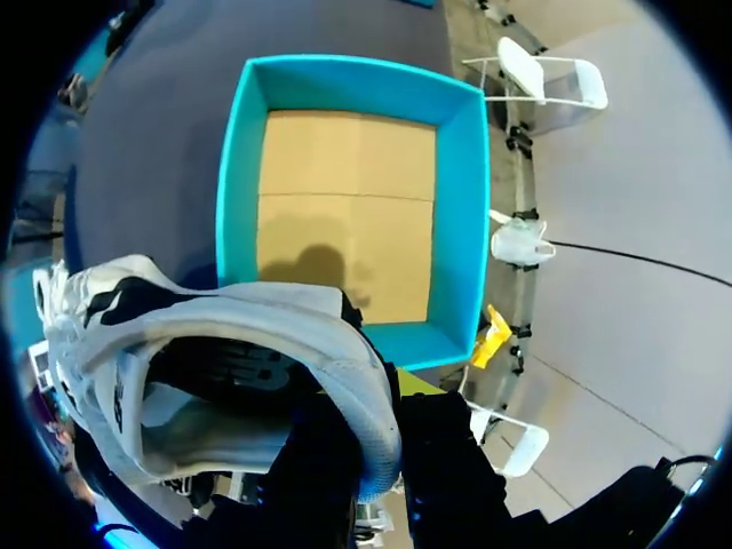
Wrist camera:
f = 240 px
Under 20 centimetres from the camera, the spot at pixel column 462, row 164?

No

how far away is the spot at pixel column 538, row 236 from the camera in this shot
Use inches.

45 inches

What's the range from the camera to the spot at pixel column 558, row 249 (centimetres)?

117 centimetres

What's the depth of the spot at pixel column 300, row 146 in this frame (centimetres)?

31 centimetres

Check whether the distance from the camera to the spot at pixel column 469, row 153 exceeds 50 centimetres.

No

